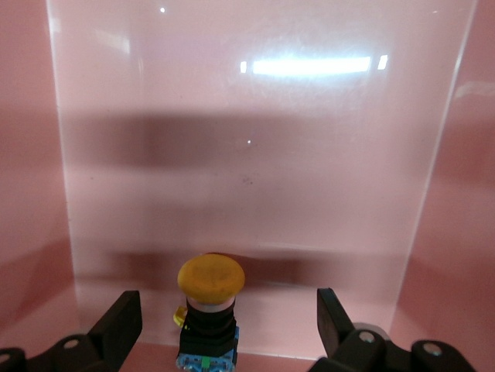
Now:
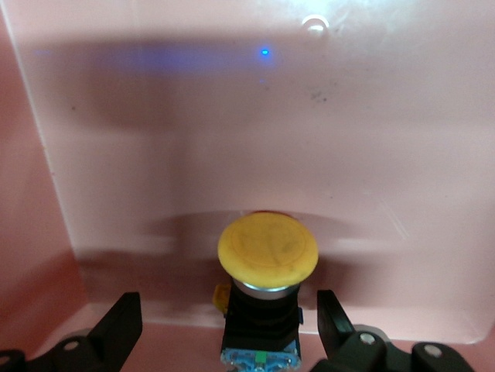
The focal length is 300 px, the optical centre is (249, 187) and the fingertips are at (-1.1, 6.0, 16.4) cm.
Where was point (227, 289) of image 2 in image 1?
[184, 309]
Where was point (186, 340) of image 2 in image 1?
[150, 354]
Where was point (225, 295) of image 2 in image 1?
[182, 314]
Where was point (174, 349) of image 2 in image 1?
[140, 361]
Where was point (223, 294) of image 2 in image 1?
[181, 313]
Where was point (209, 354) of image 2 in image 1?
[168, 365]
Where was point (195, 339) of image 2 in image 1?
[158, 353]
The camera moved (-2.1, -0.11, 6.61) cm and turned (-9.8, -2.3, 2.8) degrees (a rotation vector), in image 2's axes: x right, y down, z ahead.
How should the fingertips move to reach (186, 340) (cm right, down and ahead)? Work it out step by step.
Match in image 1: (150, 354)
Lens distortion: small
With the camera's turn undone = (150, 354) rotated by (9.8, 2.3, -2.8) degrees = (176, 294)
Disparity in y = 294 − 340 = -46 px
Pixels from centre = 294 − 187 = 107 px
Depth = (focal length × move down − pixels from centre × move ahead) / disparity = (300 × (-0.11) − 107 × 6.61) / (-46) = (-33 − 707.27) / (-46) = -740.27 / (-46) = 16.1 cm
Right of the camera = (x − centre x) × depth / focal length = (186 − 249) × 16.1 / 300 = -3.4 cm
Down from the camera = (y − centre y) × depth / focal length = (340 − 187) × 16.1 / 300 = 8.2 cm
Offset = (right, down, depth) − fingertips = (-3.4, 8.2, 16.1) − (-1.1, 6.0, 16.4) = (-2.3, 2.2, -0.3) cm
Would closing now pinch that exact spot? no
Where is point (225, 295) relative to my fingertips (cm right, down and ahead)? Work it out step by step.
Match in image 1: (182, 314)
Lens distortion: small
With the camera's turn undone = (182, 314) rotated by (9.8, 2.3, -2.8) degrees = (203, 259)
Disparity in y = 259 − 295 = -36 px
Pixels from centre = 259 − 187 = 72 px
Depth = (focal length × move down − pixels from centre × move ahead) / disparity = (300 × (-0.11) − 72 × 6.61) / (-36) = (-33 − 475.92) / (-36) = -508.92 / (-36) = 14.1 cm
Right of the camera = (x − centre x) × depth / focal length = (225 − 249) × 14.1 / 300 = -1.1 cm
Down from the camera = (y − centre y) × depth / focal length = (295 − 187) × 14.1 / 300 = 5.1 cm
Offset = (right, down, depth) − fingertips = (-1.1, 5.1, 14.1) − (-1.1, 6.0, 16.4) = (0.0, -0.9, -2.3) cm
Would closing now pinch that exact spot? maybe
